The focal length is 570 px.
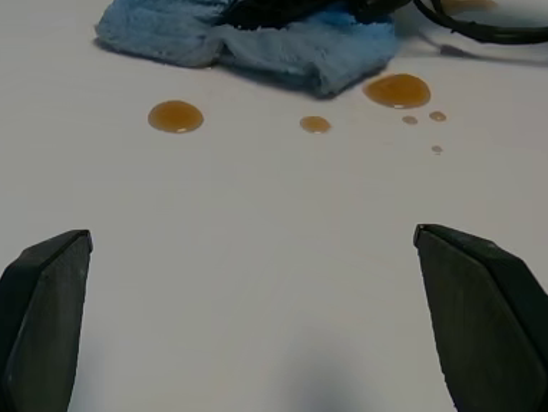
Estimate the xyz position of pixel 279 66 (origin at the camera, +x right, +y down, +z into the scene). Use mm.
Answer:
(2, -74, 307)

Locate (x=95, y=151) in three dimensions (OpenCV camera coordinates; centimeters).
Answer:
(-8.0, -2.5, 24.8)

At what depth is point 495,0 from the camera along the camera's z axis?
1.369 ft

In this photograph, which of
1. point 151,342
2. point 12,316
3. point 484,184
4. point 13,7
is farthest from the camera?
point 13,7

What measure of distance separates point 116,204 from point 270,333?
0.084 meters

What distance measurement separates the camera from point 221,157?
0.255 metres

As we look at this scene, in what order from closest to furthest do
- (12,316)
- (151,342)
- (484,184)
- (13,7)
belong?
(12,316) < (151,342) < (484,184) < (13,7)

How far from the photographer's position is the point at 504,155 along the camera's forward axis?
0.280 metres

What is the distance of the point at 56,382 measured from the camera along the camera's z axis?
0.091m

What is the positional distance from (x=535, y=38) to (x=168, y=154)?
0.234 meters

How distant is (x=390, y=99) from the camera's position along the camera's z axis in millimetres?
308

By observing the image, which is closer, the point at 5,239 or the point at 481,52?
the point at 5,239

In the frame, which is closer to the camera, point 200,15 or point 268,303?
point 268,303

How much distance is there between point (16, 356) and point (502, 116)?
0.284 meters

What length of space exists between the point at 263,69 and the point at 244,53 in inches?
0.52

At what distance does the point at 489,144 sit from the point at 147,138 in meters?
0.164

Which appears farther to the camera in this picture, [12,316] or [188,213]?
[188,213]

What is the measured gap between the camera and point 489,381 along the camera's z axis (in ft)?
0.299

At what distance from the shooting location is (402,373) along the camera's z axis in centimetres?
18.0

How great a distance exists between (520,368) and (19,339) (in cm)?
7.1

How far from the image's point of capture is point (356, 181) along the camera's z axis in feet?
0.827

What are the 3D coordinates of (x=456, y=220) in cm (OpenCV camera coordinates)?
(7.4, 0.6, 24.0)

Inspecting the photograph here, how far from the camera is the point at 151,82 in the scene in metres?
0.298
